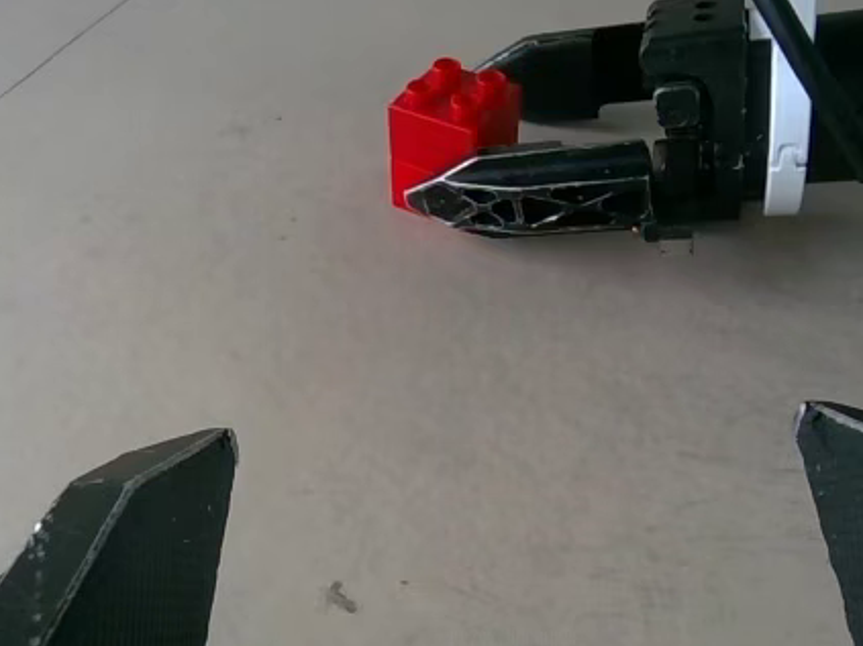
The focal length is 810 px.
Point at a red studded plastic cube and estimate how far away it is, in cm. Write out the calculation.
Pixel: (451, 113)
Opposite edges: (390, 154), (508, 81)
Span in the image = sqrt((508 - 390)**2 + (154 - 81)**2) = 139 px
Actual span ~ 4.3 cm
Depth = focal length * actual span / span in the image = 810 * 4.3 / 139 = 25.1 cm
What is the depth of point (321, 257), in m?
0.26
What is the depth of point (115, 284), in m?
0.26
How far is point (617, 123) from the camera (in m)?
0.29
